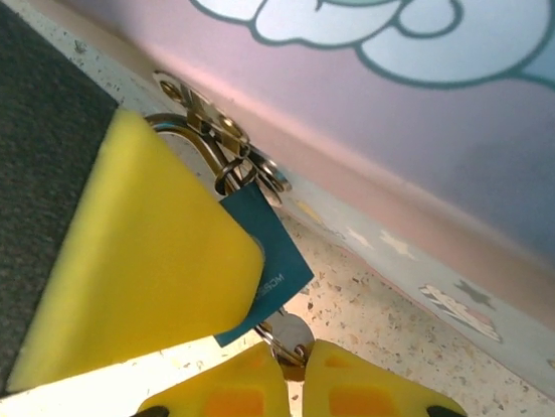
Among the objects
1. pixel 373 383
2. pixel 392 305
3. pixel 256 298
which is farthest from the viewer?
pixel 392 305

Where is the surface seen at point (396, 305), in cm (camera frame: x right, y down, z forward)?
(4.3, 3.5, 13.8)

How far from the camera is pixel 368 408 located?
0.071 m

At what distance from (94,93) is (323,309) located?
0.112 metres

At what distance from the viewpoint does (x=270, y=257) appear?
9.3 centimetres

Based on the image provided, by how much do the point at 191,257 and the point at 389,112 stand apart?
0.118 feet

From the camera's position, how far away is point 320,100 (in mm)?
52

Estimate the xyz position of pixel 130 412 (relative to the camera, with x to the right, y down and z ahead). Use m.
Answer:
(-0.054, 0.074, 0.142)

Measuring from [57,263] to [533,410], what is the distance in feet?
0.487

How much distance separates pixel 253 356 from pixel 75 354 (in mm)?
43

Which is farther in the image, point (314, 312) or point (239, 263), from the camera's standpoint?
point (314, 312)

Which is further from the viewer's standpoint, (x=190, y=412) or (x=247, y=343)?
(x=247, y=343)

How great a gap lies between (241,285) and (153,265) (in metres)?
0.028

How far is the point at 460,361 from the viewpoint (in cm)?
13.1

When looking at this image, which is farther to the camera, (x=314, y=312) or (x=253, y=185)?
(x=314, y=312)

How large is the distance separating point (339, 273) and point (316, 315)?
17mm

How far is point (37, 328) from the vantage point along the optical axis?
44mm

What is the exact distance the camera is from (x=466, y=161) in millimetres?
45

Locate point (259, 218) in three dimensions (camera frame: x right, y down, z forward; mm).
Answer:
(-4, 2, 94)

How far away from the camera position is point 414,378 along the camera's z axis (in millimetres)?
132

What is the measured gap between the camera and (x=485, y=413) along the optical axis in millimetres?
126

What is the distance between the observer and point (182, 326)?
0.208 feet

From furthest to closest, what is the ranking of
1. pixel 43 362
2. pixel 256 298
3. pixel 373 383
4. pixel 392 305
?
pixel 392 305 → pixel 256 298 → pixel 373 383 → pixel 43 362
